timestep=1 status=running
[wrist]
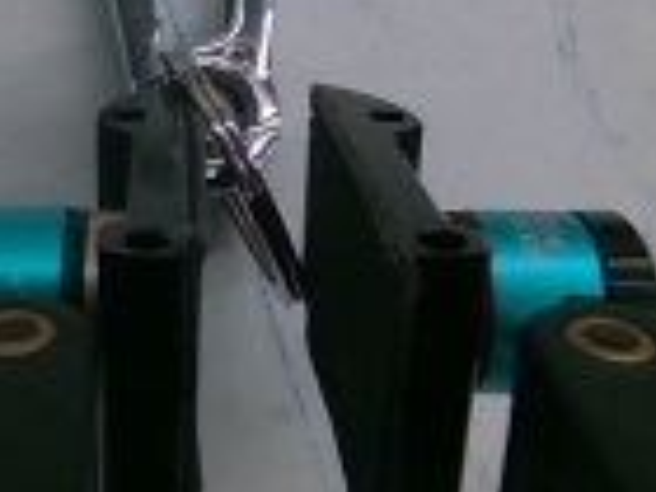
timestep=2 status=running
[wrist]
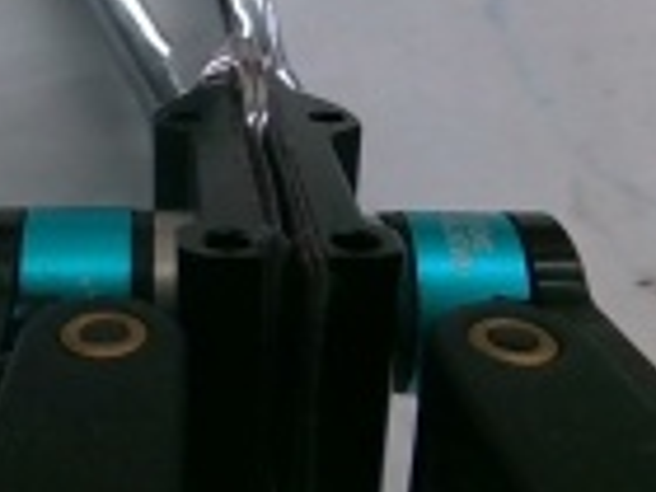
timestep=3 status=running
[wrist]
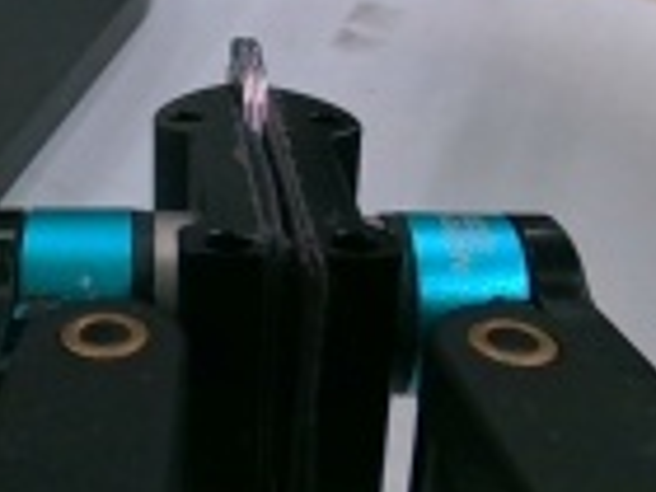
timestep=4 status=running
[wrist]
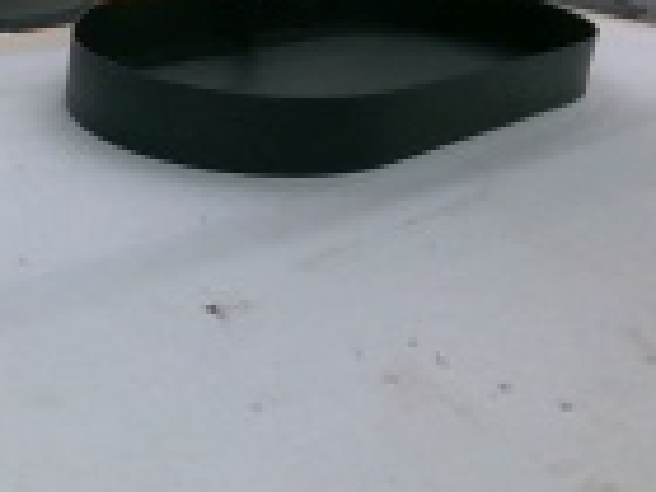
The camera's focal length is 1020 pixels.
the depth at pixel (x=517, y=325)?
The depth is 29.7 cm.
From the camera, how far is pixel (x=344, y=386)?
25.5 cm, roughly.
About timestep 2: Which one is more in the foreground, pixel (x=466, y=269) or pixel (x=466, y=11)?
I'd say pixel (x=466, y=269).
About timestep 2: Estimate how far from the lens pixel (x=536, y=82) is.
About 14.9 cm from the camera.
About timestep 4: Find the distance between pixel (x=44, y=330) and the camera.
It's about 25.4 cm away.
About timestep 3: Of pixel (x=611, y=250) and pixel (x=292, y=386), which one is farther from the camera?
Looks like pixel (x=611, y=250).
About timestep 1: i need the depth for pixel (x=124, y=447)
Somewhere near 7.9 cm.
